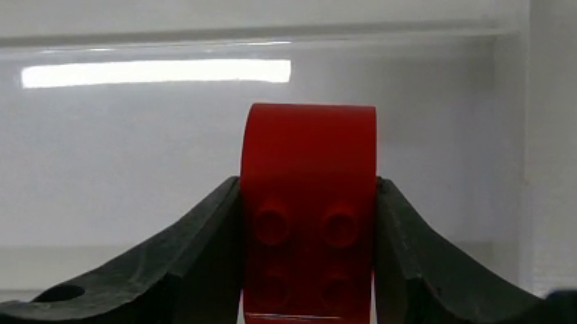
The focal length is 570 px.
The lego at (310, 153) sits 18mm from the gripper's fingertips.
